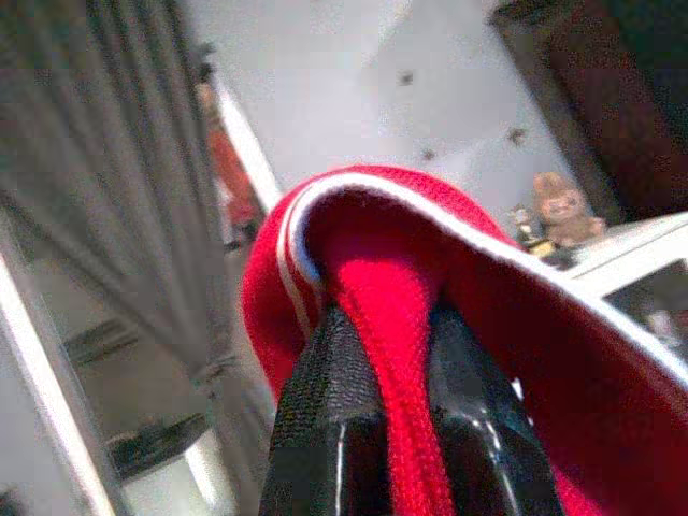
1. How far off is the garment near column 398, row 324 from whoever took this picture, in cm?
Looks like 6.4 centimeters.
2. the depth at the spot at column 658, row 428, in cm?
Approximately 6.9 centimeters.
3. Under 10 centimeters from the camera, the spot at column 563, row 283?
Yes.
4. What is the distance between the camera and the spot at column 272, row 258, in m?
Close to 0.080 meters.
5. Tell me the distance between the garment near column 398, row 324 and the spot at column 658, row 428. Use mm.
My estimate is 46 millimeters.
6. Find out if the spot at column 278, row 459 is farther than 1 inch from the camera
Yes.
